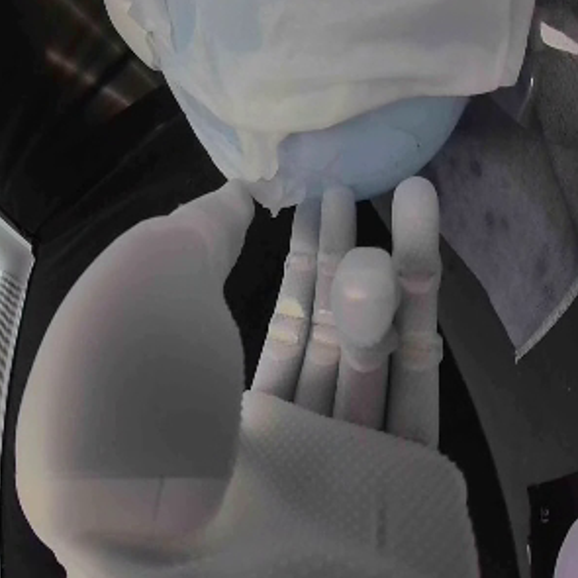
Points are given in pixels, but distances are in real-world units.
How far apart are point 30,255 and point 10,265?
5.96 inches

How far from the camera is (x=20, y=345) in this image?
0.882 m

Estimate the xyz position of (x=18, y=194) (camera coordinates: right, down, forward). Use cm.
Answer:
(-143.9, -40.3, 89.7)

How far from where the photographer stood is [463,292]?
22.2cm

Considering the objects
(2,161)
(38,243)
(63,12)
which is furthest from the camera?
(38,243)

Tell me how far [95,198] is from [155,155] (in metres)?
0.394

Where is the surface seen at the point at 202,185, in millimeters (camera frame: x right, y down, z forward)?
(-305, -302, 890)

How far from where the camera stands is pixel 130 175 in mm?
1033

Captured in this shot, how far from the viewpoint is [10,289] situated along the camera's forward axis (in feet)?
2.971

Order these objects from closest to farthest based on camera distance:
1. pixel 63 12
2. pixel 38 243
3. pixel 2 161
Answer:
1. pixel 63 12
2. pixel 2 161
3. pixel 38 243

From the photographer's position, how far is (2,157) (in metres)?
0.740

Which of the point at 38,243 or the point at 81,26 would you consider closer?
the point at 81,26

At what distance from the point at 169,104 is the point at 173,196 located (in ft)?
1.313

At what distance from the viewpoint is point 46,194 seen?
3.211ft

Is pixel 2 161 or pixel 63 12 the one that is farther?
pixel 2 161

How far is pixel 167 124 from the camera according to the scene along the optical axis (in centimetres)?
105.4

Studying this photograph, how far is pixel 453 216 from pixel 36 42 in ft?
4.589

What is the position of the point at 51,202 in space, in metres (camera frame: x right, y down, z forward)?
(-1.268, -0.373, 1.022)

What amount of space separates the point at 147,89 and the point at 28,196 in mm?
859

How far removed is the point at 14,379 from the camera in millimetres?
816

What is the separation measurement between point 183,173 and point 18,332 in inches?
45.52

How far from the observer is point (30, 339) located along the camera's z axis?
2.874ft
